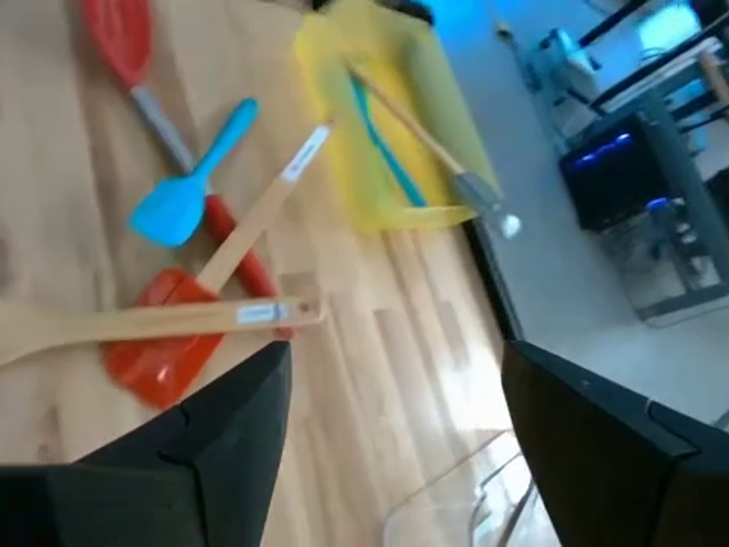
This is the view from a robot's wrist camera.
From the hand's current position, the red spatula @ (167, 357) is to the left.
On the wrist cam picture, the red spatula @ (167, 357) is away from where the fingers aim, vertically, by 114 mm down.
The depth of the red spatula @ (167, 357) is 331 mm.
